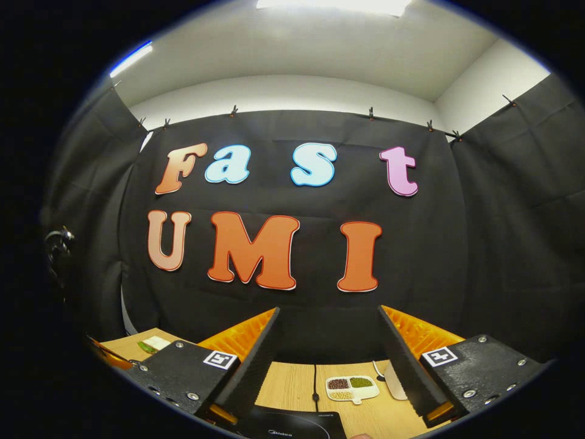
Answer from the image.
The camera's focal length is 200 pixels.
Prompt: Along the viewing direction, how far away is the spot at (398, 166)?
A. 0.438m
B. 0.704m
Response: B

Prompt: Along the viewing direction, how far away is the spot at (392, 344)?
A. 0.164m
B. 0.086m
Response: B

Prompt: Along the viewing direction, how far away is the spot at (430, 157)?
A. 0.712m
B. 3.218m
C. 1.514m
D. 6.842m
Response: A

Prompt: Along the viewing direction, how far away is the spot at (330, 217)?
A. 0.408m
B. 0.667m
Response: B

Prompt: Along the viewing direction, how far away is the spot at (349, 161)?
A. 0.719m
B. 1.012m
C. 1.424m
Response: A

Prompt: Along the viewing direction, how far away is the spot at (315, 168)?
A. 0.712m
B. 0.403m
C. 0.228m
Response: A

